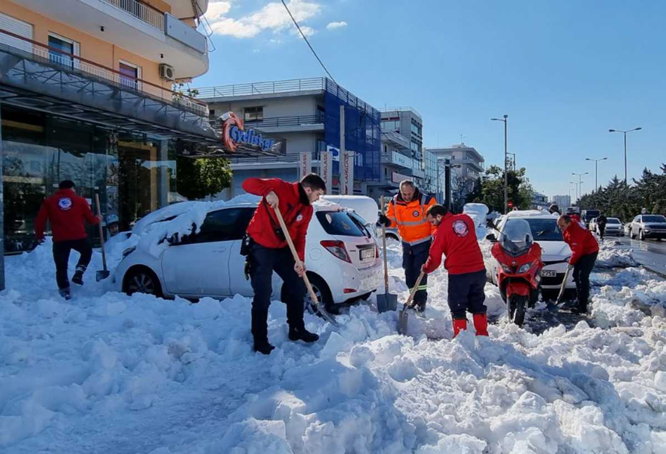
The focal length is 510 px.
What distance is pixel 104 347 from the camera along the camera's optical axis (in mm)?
4234

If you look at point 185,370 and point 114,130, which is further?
point 114,130

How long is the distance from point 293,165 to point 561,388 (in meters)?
38.9

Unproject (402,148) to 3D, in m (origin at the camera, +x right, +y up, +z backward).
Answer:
(8.94, 10.04, -66.06)

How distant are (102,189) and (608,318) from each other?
13.8 m

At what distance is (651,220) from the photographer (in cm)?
3048

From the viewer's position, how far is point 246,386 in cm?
397

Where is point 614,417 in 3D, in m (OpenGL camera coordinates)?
(1.90, -1.28, -3.47)

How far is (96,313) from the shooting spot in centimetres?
566

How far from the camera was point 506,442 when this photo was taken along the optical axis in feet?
10.1

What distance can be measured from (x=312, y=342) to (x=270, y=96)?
4073cm

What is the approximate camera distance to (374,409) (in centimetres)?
327

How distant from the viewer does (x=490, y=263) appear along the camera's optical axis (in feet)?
31.5

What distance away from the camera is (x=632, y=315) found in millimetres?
6754

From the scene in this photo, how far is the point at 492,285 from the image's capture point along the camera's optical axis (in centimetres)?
941

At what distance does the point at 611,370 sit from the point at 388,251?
10.1 meters

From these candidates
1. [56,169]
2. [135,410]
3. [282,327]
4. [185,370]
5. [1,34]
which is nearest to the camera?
[135,410]

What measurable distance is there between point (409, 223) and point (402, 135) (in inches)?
2345

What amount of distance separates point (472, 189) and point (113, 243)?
6048cm

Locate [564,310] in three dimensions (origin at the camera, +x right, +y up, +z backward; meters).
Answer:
(3.59, -1.29, -7.98)

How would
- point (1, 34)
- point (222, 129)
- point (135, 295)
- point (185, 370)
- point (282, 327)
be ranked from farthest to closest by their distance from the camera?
point (222, 129) → point (1, 34) → point (135, 295) → point (282, 327) → point (185, 370)

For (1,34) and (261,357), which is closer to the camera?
(261,357)

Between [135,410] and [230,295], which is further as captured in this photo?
[230,295]
